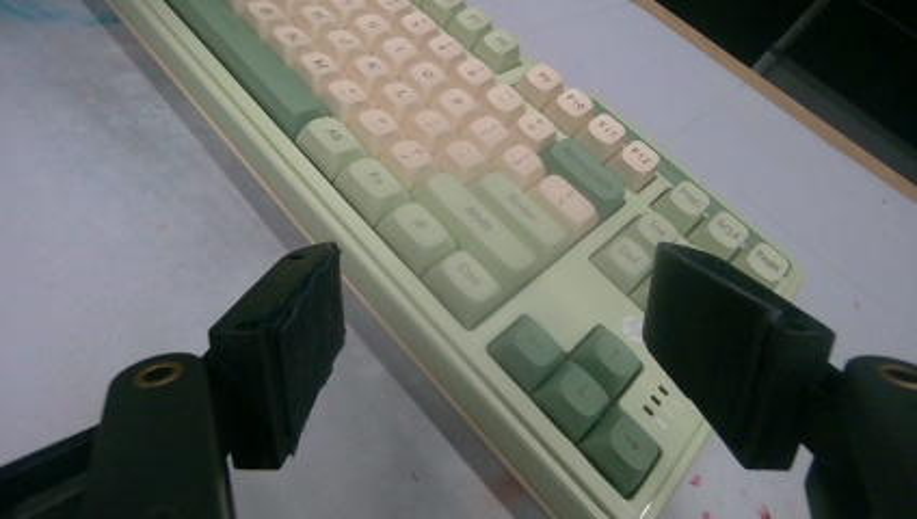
**Question:** hey, quick one: which side does the green space bar need to scoot toward to be centred horizontally in the picture?
**Answer:** Right

**Question:** in the photo, does the Ctrl key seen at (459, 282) have to go down or up to get to the keyboard seen at (494, 200)?
**Answer:** Up

**Question:** To get the green space bar over to the keyboard seen at (494, 200), would it have to go right or left in the image?
**Answer:** Right

**Question:** To reach the green space bar, does the Ctrl key need to go left or right, judging by the image?
**Answer:** Left

**Question:** In the image, does the Ctrl key appear up or down from the green space bar?
**Answer:** Down

**Question:** Is the Ctrl key more than 1 cm wide?
**Answer:** Yep

